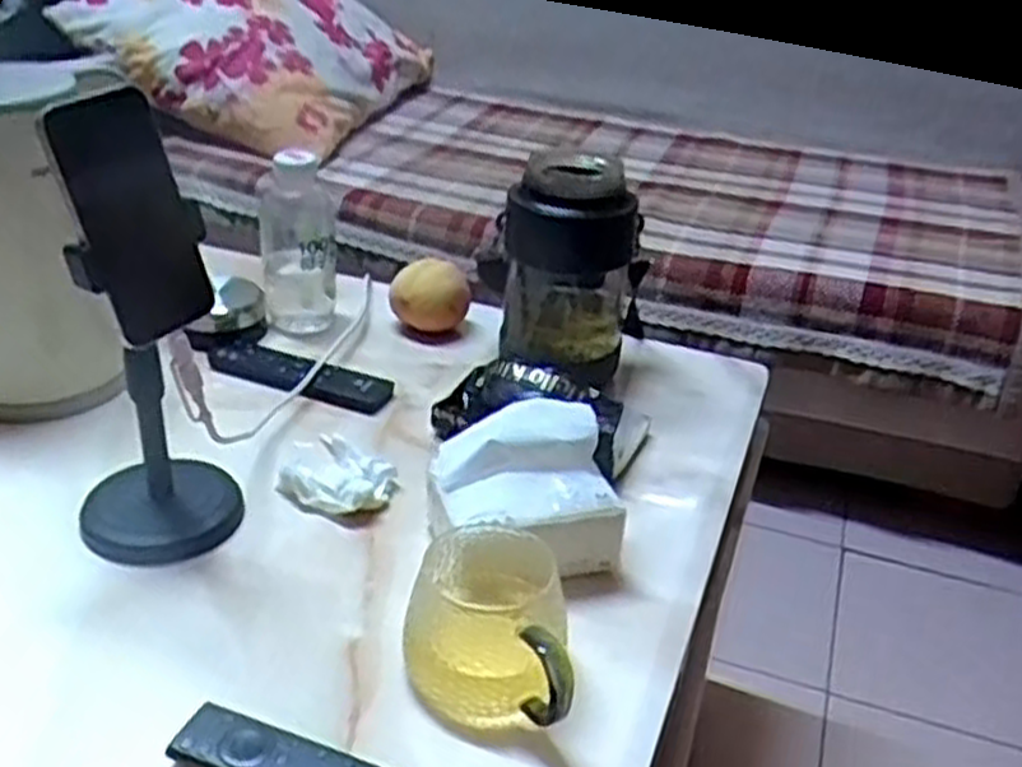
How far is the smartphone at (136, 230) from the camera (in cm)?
58.9
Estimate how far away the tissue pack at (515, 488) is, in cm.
68.6
